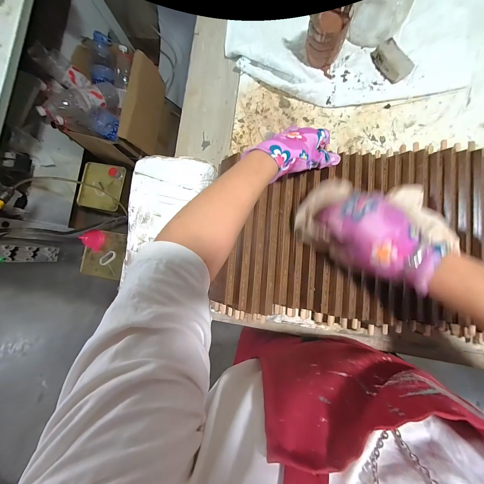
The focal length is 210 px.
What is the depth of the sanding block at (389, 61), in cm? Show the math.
Opposite edges: (377, 45), (404, 78)
True size ≈ 7.3 cm
Apparent size = √((404 - 377)² + (78 - 45)²) = 43 px
Distance = focal length · true size / apparent size = 210 · 7.3 / 43 = 35.7 cm
